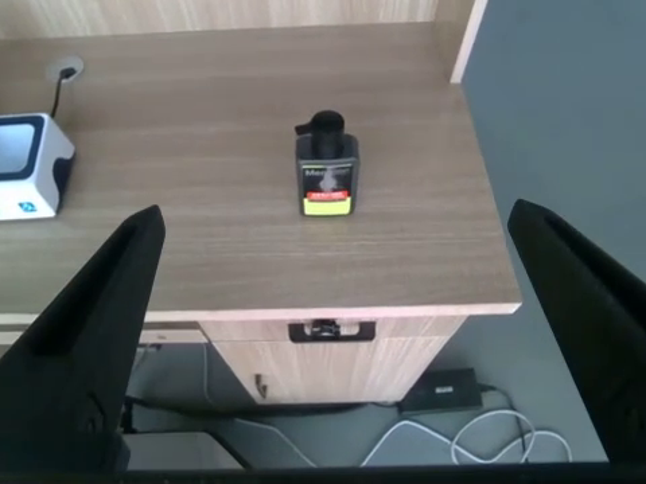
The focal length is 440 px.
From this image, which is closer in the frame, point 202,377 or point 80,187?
point 80,187

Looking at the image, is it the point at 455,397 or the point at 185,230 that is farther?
the point at 455,397

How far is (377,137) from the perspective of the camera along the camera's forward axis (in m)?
0.576

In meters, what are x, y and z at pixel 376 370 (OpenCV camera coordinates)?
(0.088, 0.216, 0.746)

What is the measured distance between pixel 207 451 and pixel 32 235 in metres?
0.542

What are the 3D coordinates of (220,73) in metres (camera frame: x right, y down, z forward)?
(-0.153, -0.250, 0.642)

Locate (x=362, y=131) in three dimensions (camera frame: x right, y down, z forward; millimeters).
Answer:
(51, -146, 582)

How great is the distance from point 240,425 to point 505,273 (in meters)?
0.810

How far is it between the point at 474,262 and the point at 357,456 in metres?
0.742

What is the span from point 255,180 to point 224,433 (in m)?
0.755

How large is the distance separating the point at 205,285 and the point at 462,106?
0.416m

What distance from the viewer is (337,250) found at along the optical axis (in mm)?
489

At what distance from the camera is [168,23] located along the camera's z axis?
67.4 cm

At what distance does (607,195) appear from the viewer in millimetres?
1442

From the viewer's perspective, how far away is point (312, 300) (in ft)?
1.504

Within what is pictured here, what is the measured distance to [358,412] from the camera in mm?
1091

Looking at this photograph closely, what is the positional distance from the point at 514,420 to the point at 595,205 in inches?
29.62

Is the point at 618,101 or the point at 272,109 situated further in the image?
the point at 618,101

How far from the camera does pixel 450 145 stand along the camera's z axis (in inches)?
22.46

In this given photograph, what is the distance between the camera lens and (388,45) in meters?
0.673

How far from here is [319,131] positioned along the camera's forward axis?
0.396 metres

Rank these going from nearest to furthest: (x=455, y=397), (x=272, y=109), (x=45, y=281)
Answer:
(x=45, y=281), (x=272, y=109), (x=455, y=397)

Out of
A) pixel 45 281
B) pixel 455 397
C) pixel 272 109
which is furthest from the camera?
pixel 455 397
